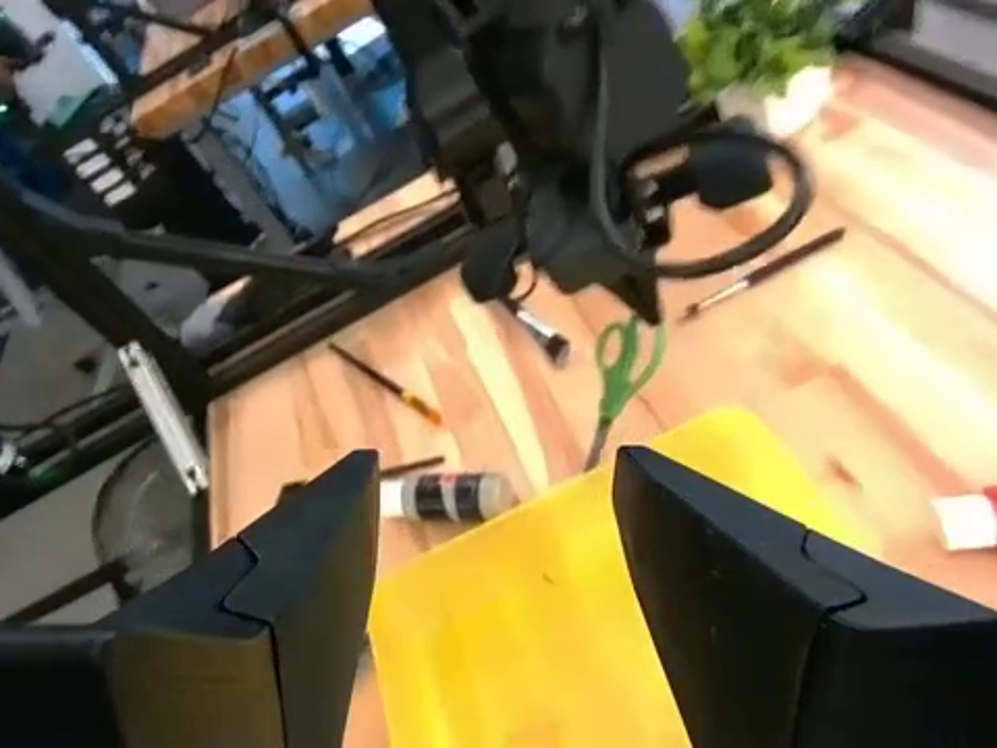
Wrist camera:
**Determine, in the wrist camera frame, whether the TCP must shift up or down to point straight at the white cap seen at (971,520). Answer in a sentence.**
In the camera picture, the jaws need to travel toward the white cap seen at (971,520) by going down.

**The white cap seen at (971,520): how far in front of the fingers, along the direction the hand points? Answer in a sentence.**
Along the gripper's pointing direction, the white cap seen at (971,520) lies ahead of the fingertips by 19.4 centimetres.

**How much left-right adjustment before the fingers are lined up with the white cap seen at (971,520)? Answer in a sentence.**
In the left-right direction, the white cap seen at (971,520) is displaced from the claw by 25.4 centimetres right.

